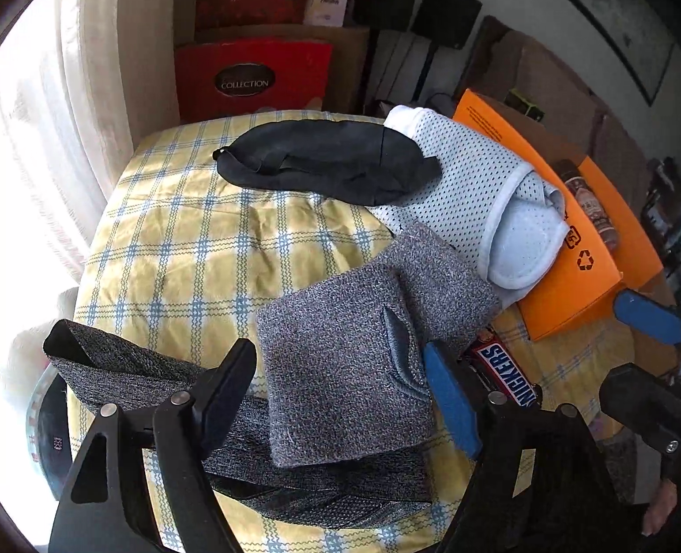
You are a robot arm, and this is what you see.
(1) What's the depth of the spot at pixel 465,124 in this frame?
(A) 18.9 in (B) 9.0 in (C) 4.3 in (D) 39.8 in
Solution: (B)
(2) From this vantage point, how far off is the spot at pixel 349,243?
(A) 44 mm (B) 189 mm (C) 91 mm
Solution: (B)
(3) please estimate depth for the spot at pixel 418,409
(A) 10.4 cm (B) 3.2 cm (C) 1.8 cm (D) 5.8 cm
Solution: (A)
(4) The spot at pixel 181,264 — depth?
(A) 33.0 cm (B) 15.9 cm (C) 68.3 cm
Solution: (B)
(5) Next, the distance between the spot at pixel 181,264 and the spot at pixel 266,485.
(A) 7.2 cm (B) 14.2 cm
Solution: (B)
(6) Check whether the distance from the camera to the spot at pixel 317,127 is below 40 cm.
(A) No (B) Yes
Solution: (B)
